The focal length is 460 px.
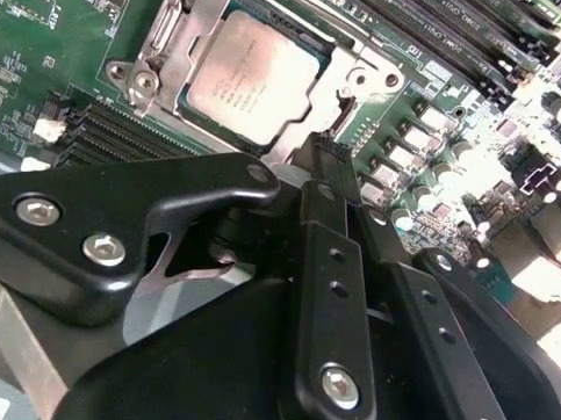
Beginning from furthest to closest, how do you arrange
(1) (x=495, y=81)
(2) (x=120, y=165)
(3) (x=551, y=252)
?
(3) (x=551, y=252)
(1) (x=495, y=81)
(2) (x=120, y=165)

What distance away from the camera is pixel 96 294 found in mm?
68

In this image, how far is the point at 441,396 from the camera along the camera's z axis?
2.77 inches

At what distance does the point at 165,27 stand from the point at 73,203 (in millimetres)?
110

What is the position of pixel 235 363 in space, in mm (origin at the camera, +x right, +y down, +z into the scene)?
(-7, 23, 69)

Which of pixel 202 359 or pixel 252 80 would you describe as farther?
pixel 252 80

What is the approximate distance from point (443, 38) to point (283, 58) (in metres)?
0.060

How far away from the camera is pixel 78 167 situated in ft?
0.280

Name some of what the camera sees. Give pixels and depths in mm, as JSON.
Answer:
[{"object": "silver cpu cover", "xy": [157, 40], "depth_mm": 169}]

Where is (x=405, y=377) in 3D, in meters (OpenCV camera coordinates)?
(0.022, 0.029, 0.080)

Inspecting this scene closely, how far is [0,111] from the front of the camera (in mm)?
197

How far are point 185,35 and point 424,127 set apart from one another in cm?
10.1

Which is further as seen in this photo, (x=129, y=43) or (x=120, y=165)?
(x=129, y=43)

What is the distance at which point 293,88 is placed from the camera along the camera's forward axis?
175mm

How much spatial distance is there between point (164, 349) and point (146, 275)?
3.0 centimetres

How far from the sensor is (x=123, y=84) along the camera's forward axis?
18.4 cm

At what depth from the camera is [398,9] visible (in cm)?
16.2

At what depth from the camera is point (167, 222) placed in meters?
0.092
